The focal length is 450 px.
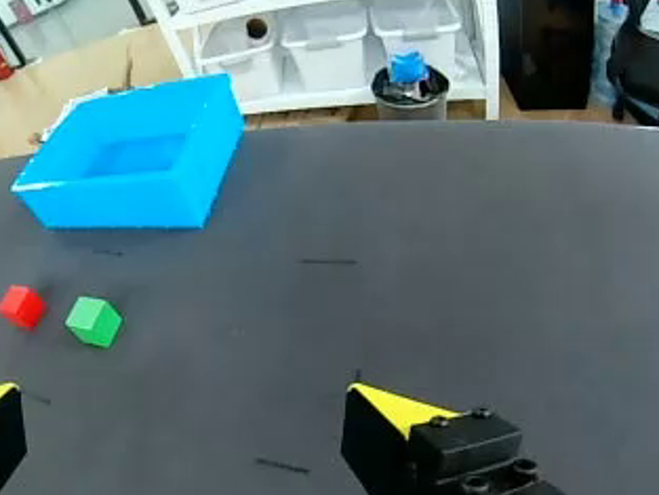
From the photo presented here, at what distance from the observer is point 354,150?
1.425 feet

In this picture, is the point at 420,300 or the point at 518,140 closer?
the point at 420,300

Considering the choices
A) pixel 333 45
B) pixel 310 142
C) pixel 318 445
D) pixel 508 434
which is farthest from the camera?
pixel 333 45

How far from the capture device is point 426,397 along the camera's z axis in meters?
0.268

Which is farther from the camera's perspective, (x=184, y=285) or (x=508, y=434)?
(x=184, y=285)

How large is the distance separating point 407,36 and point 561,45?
0.608 metres

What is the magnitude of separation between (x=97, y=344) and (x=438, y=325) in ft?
0.873

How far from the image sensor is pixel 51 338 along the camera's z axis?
13.41 inches

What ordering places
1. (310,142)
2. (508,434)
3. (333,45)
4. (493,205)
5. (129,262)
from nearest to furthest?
(508,434) < (493,205) < (129,262) < (310,142) < (333,45)

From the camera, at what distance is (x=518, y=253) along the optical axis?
1.056ft

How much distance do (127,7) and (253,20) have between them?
237.7 centimetres

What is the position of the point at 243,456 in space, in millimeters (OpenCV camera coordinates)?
(-48, 133, 259)

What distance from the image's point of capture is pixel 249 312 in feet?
1.089

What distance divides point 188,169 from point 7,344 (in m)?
0.250

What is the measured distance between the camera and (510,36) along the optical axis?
1489 millimetres

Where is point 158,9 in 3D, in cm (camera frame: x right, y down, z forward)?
(-54.8, -84.2, 131.6)

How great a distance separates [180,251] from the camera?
0.386m

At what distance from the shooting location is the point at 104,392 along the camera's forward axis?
301 millimetres

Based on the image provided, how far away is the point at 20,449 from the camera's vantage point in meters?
0.086

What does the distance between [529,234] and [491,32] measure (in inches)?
48.00

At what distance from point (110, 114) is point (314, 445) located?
458mm

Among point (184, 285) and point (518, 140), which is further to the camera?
point (518, 140)

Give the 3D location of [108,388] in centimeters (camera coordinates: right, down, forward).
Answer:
(-16.5, 11.2, 30.2)
